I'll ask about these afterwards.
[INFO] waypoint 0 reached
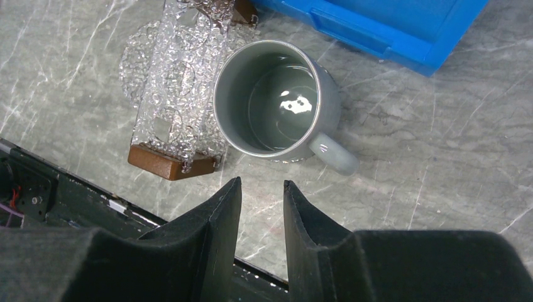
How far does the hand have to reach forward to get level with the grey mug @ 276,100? Roughly 14.7cm.
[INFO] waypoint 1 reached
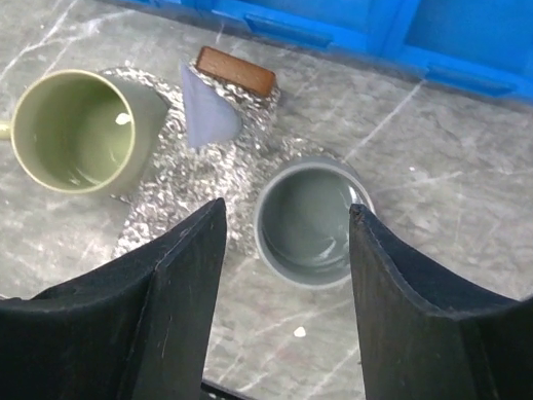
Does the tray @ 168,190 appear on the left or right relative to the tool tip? Left.
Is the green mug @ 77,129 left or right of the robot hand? Left.
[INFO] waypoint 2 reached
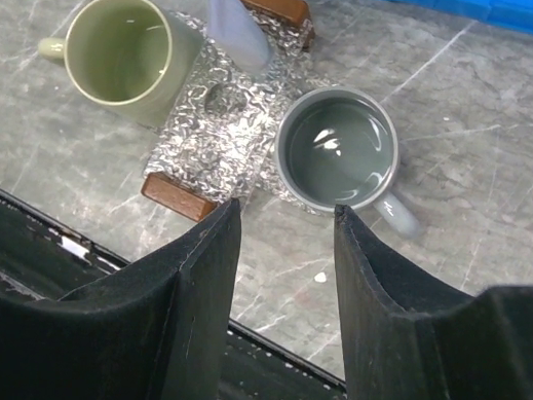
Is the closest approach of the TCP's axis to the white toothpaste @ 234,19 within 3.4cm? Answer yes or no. No.
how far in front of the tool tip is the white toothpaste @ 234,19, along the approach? Roughly 17.0cm.
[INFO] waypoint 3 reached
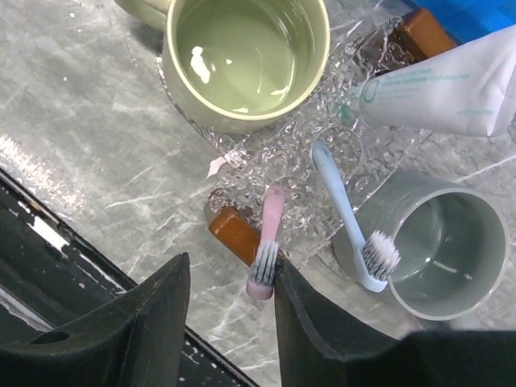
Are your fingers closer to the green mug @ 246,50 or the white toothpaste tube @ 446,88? The white toothpaste tube.
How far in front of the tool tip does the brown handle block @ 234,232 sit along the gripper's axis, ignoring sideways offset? Roughly 7.0cm.
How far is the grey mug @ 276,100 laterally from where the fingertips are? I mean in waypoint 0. Right 1.1cm.
